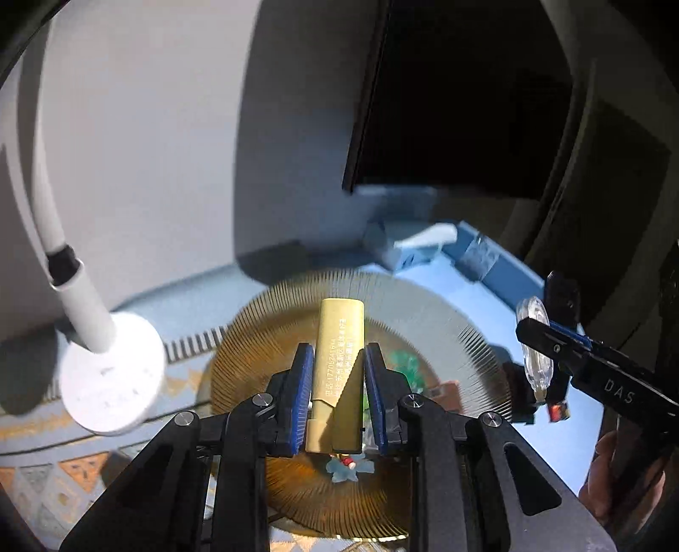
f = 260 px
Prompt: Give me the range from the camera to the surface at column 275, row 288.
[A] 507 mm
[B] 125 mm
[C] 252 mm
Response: C

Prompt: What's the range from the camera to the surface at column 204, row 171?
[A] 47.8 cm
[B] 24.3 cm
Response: B

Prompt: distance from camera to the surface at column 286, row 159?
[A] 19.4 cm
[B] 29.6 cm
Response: B

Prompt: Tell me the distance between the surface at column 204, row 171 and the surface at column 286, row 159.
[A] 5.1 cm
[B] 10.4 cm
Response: B

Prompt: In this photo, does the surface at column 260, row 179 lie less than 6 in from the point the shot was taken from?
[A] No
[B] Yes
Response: A

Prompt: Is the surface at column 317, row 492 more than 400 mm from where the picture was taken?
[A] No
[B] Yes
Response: A

